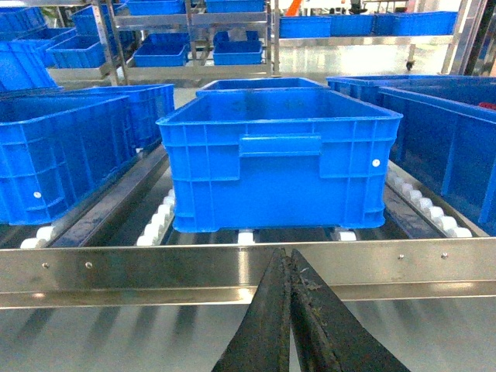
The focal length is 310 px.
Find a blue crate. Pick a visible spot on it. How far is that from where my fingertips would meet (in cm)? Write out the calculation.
Where the fingertips would meet: pixel (280, 262), depth ≈ 10.1 cm
Blue crate: pixel (277, 158), depth ≈ 40.6 cm
Ahead = object depth - fingertip depth = 40.6 - 10.1 = 30.5 cm
Right of the fingertips ≈ 2.3 cm
Down from the fingertips ≈ -6.7 cm
Distance = √(ahead² + right² + down²) = √(30.5² + 2.3² + (-6.7)²) = 31.3 cm
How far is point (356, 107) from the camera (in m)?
0.56
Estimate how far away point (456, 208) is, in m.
0.51
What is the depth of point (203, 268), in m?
0.40
